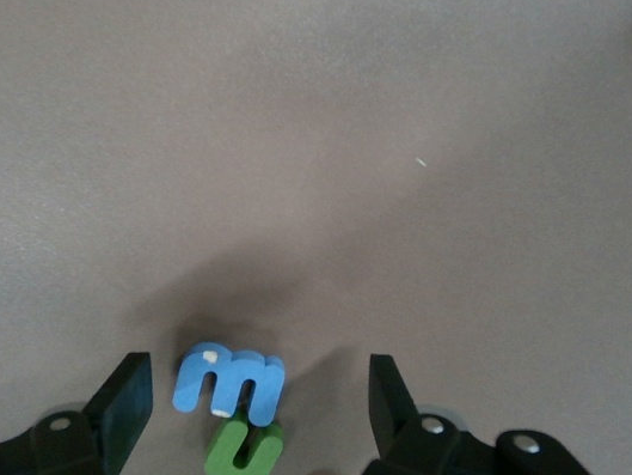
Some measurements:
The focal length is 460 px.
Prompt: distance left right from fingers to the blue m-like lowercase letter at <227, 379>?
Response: Should be 11 millimeters to the left.

